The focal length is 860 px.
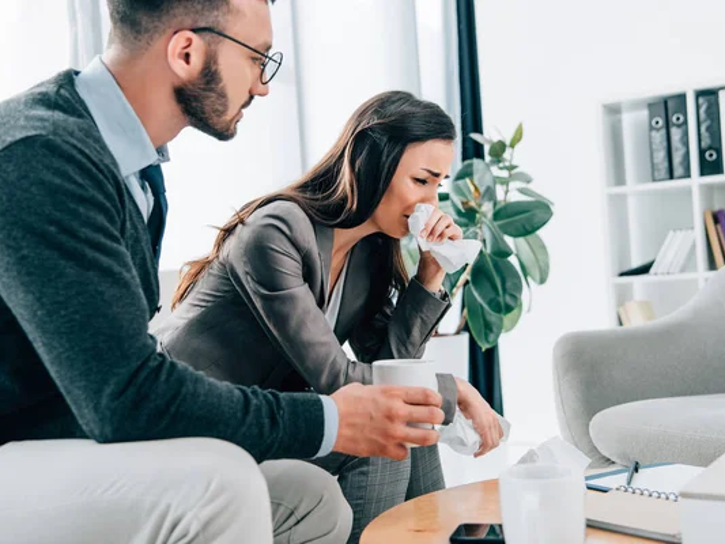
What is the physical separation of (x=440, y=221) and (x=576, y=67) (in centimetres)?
232

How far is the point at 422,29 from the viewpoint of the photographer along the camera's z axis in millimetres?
3925

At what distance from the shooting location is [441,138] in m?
1.74

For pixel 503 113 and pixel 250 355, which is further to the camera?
pixel 503 113

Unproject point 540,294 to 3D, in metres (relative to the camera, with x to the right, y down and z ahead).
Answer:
(0.81, 0.10, 3.87)

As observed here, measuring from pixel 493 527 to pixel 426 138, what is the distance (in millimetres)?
927

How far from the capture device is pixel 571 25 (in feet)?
12.4

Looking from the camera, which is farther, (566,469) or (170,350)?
(170,350)

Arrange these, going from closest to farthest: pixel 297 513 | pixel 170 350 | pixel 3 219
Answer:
pixel 3 219
pixel 297 513
pixel 170 350

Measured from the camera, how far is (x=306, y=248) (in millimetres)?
1602

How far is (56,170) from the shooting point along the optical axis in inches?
34.6

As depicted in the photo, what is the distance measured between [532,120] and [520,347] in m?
1.04

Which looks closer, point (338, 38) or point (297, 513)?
point (297, 513)

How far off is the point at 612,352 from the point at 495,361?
179 centimetres

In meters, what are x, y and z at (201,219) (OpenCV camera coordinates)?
(-0.53, -0.17, 2.84)

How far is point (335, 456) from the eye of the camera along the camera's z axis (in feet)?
4.93

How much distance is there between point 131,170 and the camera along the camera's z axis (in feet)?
3.55

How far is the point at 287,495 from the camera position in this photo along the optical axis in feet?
4.01

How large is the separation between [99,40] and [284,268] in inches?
49.2

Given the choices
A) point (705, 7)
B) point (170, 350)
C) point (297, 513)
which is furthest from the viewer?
point (705, 7)

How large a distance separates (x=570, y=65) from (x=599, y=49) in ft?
0.46

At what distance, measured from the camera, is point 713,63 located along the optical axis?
3.46m

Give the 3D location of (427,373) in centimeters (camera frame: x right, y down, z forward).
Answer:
(9, 13, 112)
